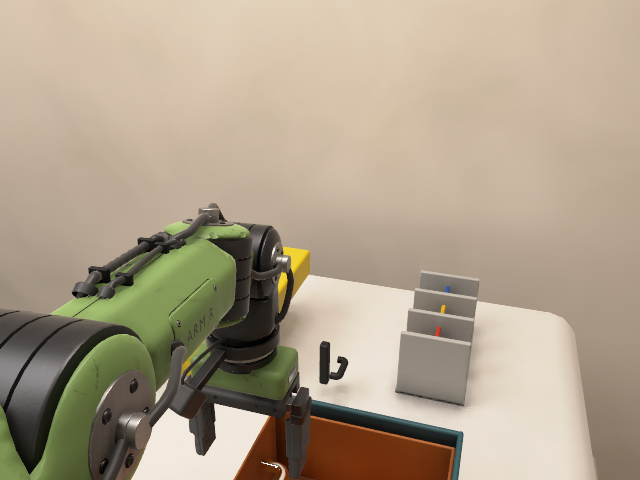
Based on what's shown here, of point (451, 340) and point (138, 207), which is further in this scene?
point (138, 207)

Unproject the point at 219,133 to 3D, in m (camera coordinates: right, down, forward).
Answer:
(-0.237, -0.252, 1.377)

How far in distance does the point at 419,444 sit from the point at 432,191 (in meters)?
0.743

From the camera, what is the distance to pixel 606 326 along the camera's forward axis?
1286mm

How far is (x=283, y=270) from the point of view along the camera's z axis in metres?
0.501

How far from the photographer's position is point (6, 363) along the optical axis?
0.236 m

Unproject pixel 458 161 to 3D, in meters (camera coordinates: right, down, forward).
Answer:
(0.293, -0.166, 1.234)

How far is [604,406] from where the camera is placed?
136.8cm

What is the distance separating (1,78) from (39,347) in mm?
1512

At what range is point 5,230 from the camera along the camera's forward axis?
5.645ft

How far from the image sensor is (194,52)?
4.303 feet

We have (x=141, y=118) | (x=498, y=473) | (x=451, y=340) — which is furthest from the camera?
(x=141, y=118)

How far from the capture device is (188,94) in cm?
135.9

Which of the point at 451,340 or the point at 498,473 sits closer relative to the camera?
the point at 498,473

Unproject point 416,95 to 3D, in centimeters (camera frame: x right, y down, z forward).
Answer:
(19.9, -29.9, 120.4)

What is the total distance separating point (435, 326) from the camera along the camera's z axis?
85.9cm

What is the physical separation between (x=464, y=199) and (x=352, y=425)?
73.9 cm

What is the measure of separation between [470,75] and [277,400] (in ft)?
2.785

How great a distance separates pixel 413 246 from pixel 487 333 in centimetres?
38.5

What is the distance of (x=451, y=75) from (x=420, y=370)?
630 mm

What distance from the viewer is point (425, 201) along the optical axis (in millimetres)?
1293

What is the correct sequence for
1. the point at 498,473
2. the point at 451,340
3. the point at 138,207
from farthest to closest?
the point at 138,207
the point at 451,340
the point at 498,473

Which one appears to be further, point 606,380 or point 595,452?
point 595,452
